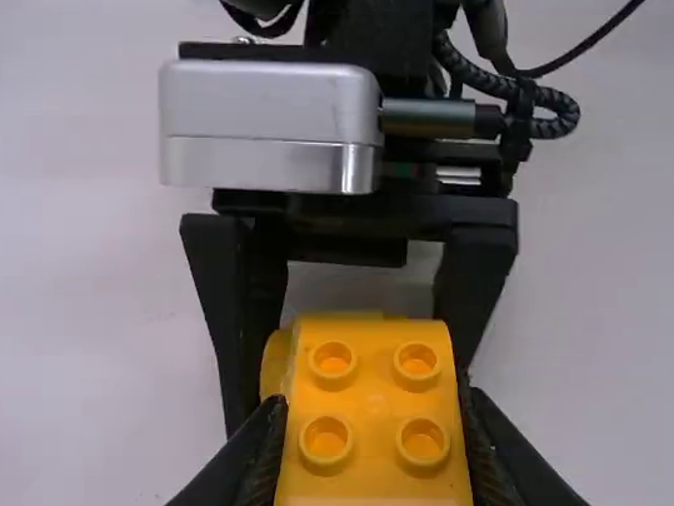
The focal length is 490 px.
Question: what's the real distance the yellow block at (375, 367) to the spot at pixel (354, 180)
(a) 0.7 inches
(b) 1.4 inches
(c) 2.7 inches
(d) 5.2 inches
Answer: b

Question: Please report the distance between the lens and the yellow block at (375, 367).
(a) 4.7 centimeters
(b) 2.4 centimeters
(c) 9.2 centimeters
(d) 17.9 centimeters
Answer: c

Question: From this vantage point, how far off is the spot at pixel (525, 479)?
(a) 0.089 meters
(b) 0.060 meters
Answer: b

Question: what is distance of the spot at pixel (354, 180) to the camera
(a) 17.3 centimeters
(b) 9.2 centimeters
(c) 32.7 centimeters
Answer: b

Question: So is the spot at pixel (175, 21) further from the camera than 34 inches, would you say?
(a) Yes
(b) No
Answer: b

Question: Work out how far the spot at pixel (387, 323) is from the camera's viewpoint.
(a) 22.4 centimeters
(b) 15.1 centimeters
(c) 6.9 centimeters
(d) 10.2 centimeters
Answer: d

